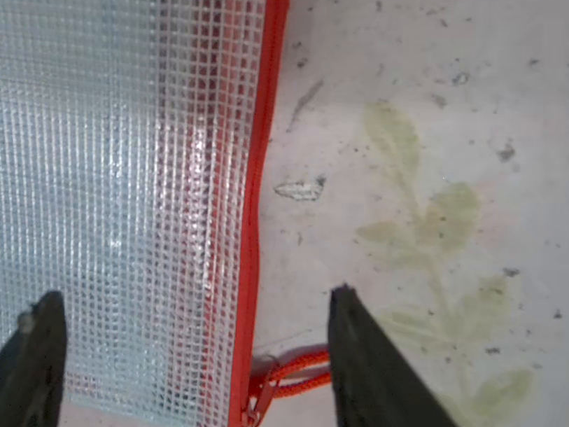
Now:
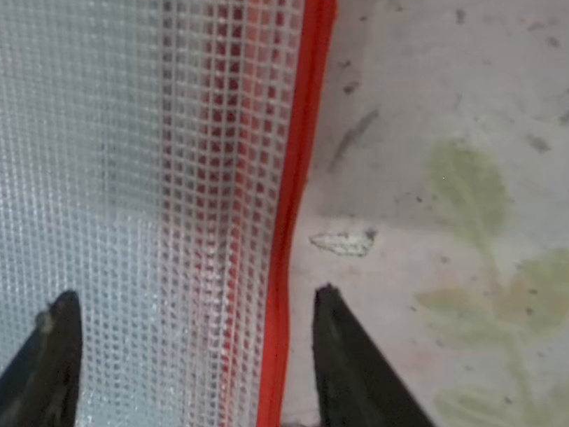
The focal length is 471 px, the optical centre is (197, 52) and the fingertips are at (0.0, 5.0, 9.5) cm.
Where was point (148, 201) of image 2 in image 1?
[145, 159]
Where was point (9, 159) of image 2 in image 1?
[25, 133]
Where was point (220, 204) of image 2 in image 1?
[204, 156]
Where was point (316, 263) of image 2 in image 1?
[279, 209]
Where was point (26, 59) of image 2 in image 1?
[45, 46]
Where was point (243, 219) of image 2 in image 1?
[223, 168]
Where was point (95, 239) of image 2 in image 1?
[99, 196]
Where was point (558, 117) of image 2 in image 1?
[451, 80]
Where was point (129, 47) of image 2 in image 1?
[132, 33]
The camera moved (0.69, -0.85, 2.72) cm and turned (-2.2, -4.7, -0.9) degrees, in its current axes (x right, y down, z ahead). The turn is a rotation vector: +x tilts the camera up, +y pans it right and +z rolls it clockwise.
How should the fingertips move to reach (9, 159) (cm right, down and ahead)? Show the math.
Same point in image 1: (25, 133)
Lens distortion: small
Corrected for the turn = (25, 133) rotated by (2.2, 4.7, 0.9) degrees = (67, 110)
Shift in x = 67 − 9 = 58 px
Pixels from centre = 67 − 197 = -130 px
Depth = (focal length × move right − pixels from centre × move ahead) ÷ shift = (471 × 0.69 − (-130) × 2.72) ÷ 58 = (324.99 − (-353.6)) ÷ 58 = 678.59 ÷ 58 = 11.7 cm
Right of the camera ≈ -4.7 cm
Down from the camera ≈ 2.5 cm
From the fingertips = (right, down, depth) − fingertips = (-4.7, 2.5, 11.7) − (0.0, 5.0, 9.5) = (-4.7, -2.5, 2.2) cm
Between the fingers? no
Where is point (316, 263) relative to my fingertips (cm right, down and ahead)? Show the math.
Same point in image 1: (279, 209)
Lens distortion: small
Corrected for the turn = (279, 209) rotated by (2.2, 4.7, 0.9) degrees = (316, 193)
Shift in y = 193 − 263 = -70 px
Pixels from centre = 193 − 52 = 141 px
Depth = (focal length × move down − pixels from centre × move ahead) ÷ shift = (471 × (-0.85) − 141 × 2.72) ÷ (-70) = (-400.35 − 383.52) ÷ (-70) = -783.87 ÷ (-70) = 11.2 cm
Right of the camera ≈ 2.8 cm
Down from the camera ≈ 4.7 cm
From the fingertips = (right, down, depth) − fingertips = (2.8, 4.7, 11.2) − (0.0, 5.0, 9.5) = (2.8, -0.3, 1.7) cm
Between the fingers? no
